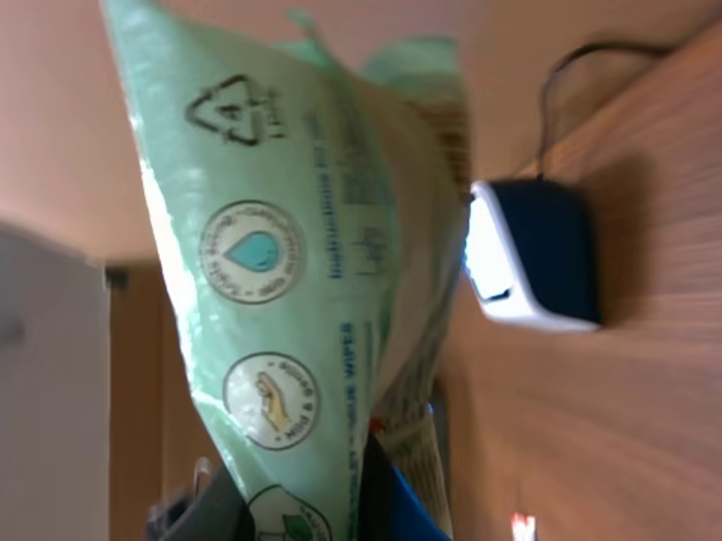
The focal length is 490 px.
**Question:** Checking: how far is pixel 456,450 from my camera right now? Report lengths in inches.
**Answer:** about 29.5 inches

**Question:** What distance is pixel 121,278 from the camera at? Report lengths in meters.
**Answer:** about 1.192 meters

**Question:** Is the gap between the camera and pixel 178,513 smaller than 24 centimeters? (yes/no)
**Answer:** no

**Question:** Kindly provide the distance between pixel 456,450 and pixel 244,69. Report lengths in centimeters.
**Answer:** about 76.0 centimeters

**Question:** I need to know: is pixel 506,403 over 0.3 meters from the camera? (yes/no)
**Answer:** yes

